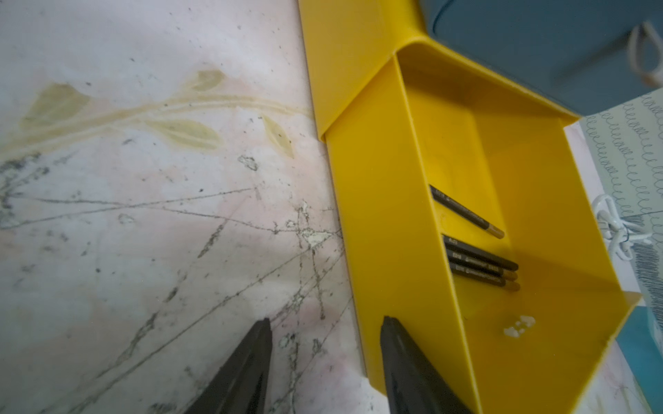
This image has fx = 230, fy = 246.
what sideways move puts the gripper in line with the black pencil at (440, 197) in mm? Digits only. Count right as positive. 84
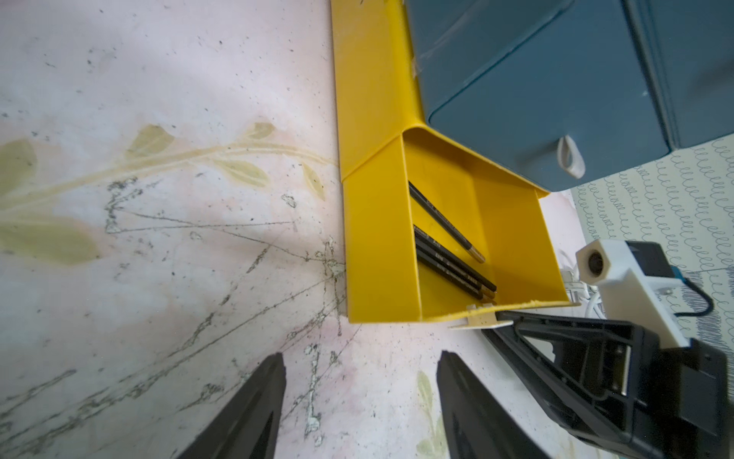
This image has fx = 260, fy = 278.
what sideways move puts the gripper in line with the black pencil at (416, 193) in mm? Digits only. Count right as positive. 48
